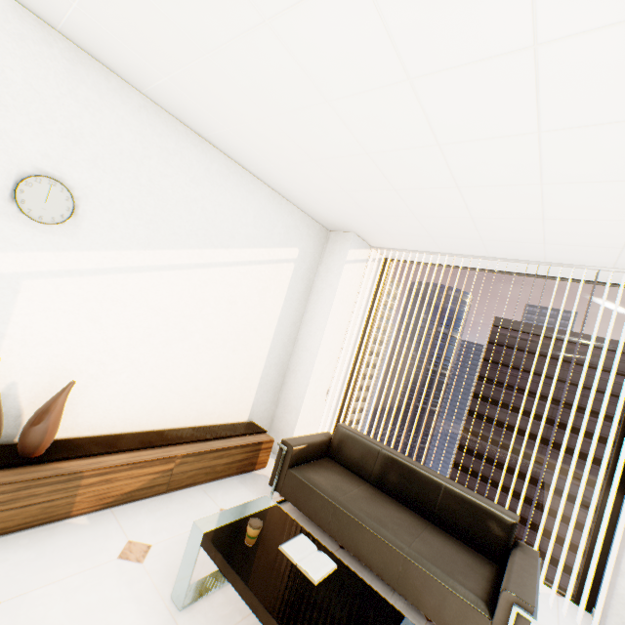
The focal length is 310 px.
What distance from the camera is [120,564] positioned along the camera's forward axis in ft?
6.27

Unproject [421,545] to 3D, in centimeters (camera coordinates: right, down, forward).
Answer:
(79, 168, 225)

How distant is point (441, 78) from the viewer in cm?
144

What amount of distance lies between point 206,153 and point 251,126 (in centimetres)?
67

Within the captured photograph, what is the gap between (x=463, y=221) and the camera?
9.09 ft

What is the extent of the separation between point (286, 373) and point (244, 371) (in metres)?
0.72

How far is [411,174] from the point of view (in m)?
2.28

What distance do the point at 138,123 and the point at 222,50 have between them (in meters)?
1.05

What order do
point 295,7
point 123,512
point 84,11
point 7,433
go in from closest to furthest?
point 295,7 → point 84,11 → point 7,433 → point 123,512

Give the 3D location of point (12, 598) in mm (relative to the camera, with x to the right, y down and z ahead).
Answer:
(-1508, 1434, 1569)

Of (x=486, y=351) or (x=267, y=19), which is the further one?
(x=486, y=351)

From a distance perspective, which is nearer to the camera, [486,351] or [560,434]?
[560,434]

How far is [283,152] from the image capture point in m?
2.53

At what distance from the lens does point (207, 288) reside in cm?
304

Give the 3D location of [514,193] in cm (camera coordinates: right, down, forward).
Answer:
(138, -81, 214)

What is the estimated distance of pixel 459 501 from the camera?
2543 millimetres

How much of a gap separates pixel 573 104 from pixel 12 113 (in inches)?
116

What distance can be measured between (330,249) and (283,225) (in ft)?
2.68

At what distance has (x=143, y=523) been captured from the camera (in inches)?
89.5

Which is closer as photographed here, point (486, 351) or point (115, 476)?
point (115, 476)

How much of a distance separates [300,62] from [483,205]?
5.49 feet

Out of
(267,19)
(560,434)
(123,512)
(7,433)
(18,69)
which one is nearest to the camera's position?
(267,19)

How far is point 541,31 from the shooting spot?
1.13 meters
